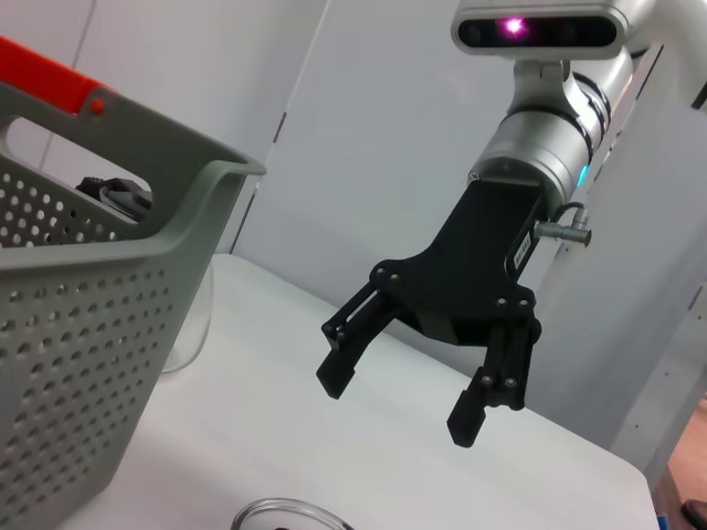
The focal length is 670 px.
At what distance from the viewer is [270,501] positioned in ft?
1.353

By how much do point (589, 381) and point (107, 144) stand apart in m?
0.719

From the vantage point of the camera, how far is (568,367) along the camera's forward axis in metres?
0.894

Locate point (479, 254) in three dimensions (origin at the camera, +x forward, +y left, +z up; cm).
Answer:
(35.5, -7.1, 0.8)

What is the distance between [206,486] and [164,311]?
0.463 ft

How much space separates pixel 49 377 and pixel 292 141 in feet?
2.192

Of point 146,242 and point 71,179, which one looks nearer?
point 146,242

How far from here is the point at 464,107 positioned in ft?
2.725

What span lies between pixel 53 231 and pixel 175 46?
0.294m

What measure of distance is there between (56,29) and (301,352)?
0.355m

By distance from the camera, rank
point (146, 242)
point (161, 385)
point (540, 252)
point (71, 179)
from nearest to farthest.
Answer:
point (146, 242) < point (161, 385) < point (71, 179) < point (540, 252)

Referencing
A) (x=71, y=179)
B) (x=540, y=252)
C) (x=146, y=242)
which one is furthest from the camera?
(x=540, y=252)

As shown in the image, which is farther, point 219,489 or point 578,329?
point 578,329

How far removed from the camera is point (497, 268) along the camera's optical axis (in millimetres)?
345

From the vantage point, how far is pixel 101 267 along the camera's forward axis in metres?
0.244

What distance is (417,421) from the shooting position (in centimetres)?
63.2

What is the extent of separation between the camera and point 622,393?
892mm

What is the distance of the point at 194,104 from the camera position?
696mm

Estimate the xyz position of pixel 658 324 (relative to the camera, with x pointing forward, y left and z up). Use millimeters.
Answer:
(867, -399, -71)

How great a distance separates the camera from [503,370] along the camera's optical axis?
1.034 ft

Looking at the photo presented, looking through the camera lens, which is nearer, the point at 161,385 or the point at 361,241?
the point at 161,385

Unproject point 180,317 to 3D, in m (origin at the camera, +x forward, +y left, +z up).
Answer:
(0.334, 0.082, -0.024)

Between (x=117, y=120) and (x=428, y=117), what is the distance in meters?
0.526
